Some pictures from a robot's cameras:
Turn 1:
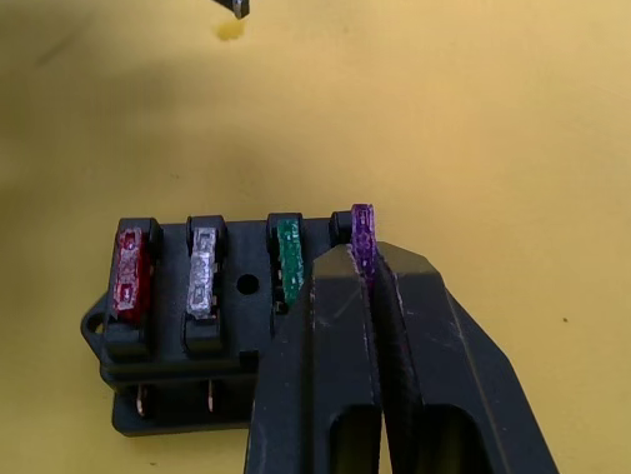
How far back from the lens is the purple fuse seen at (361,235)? 105 millimeters
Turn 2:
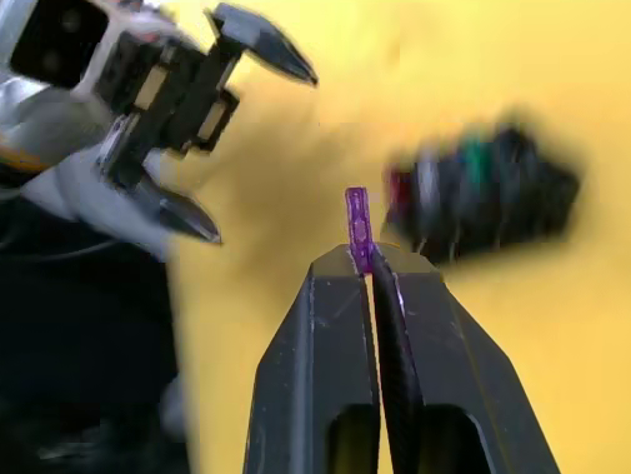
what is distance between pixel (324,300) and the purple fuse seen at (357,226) 39 millimeters
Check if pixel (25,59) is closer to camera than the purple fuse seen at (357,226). No
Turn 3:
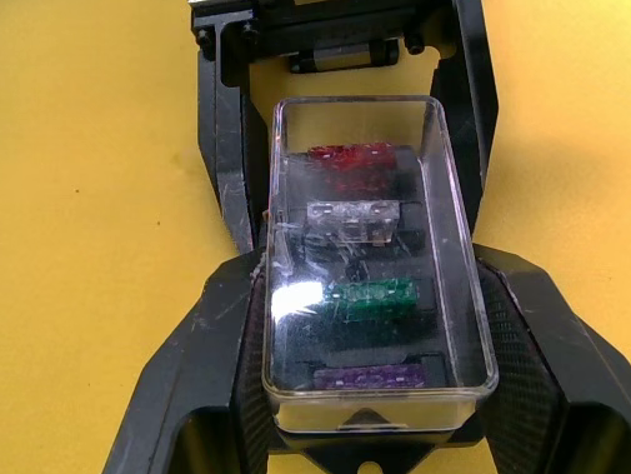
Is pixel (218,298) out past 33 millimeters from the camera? Yes
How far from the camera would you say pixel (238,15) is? 129 millimeters
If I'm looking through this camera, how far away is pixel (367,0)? 129 millimeters
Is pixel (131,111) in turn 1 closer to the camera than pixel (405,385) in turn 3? No
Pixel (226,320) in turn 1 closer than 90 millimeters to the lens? No
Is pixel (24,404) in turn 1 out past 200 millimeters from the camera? No
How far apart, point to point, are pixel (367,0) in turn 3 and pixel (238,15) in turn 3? 35 millimeters
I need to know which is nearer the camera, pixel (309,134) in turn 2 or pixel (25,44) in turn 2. Pixel (25,44) in turn 2
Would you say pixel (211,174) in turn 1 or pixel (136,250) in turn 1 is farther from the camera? Pixel (211,174) in turn 1
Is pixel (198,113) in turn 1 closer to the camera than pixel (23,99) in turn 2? Yes
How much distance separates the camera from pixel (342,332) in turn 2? 66 millimeters
